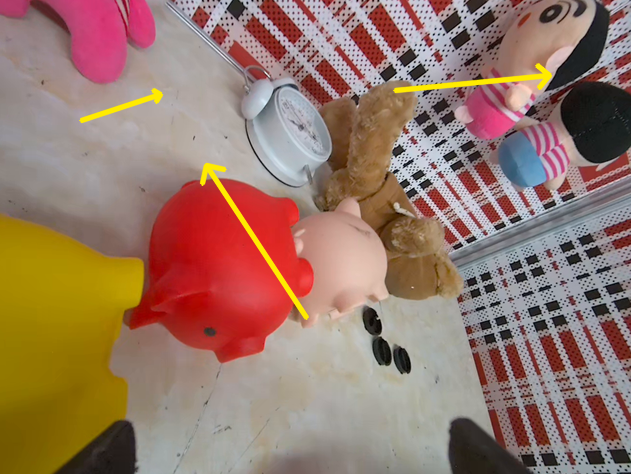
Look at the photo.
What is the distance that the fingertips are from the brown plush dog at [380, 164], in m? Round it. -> Around 0.37 m, I'd say.
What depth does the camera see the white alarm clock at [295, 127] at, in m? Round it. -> 0.41 m from the camera.
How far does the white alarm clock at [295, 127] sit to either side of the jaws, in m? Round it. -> 0.01 m to the right or so.
